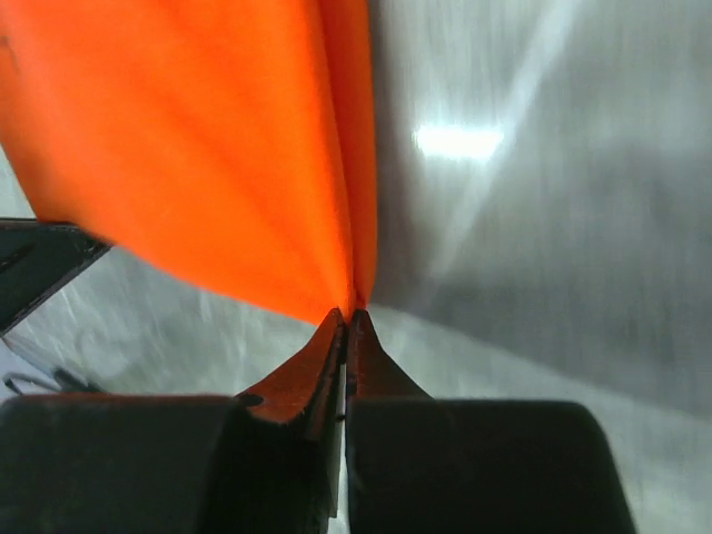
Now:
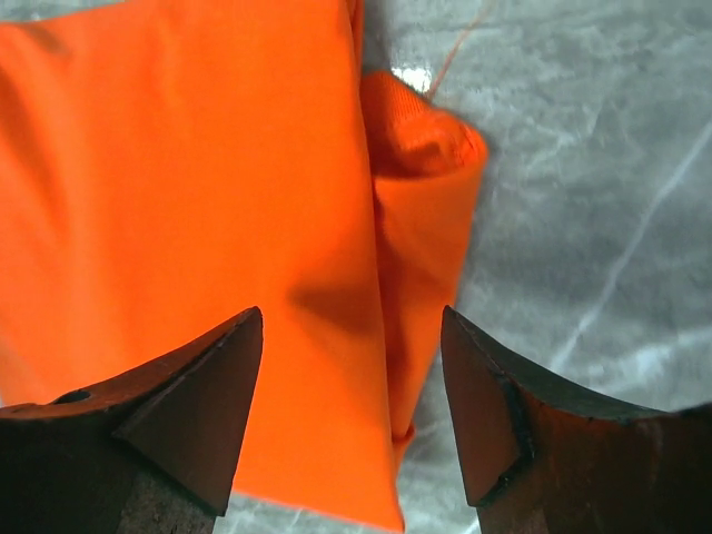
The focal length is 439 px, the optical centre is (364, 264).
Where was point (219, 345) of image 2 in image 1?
on the gripper
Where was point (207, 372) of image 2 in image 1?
on the gripper
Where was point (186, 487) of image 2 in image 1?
on the gripper
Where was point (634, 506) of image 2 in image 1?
on the gripper
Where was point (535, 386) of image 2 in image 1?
on the gripper
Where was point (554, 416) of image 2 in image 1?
on the gripper
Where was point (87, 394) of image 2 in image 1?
on the gripper
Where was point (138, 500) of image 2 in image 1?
on the gripper
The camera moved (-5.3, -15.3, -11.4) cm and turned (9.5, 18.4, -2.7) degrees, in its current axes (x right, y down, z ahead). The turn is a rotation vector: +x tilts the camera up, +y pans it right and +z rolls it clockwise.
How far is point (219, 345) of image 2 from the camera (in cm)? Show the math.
Same point in image 1: it moves with the camera, so can't triangulate
Depth by eye ≈ 10.7 cm
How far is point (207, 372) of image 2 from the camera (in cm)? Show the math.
Same point in image 1: it moves with the camera, so can't triangulate
Depth by eye ≈ 9.8 cm
